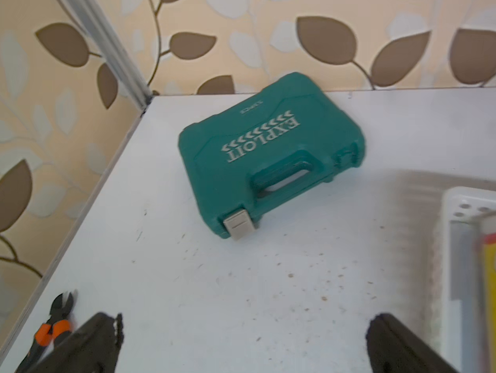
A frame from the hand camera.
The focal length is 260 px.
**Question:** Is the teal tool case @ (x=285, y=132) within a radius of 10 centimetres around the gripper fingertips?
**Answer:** No

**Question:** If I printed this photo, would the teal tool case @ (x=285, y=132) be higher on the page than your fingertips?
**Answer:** Yes

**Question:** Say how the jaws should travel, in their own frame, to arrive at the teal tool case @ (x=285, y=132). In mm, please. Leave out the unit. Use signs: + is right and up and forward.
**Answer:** [61, -33, 309]

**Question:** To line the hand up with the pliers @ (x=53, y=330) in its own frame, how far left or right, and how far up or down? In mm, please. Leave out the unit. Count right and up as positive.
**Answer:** [-254, -242]

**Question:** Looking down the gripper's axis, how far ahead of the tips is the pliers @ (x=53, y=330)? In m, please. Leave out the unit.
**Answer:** 0.17

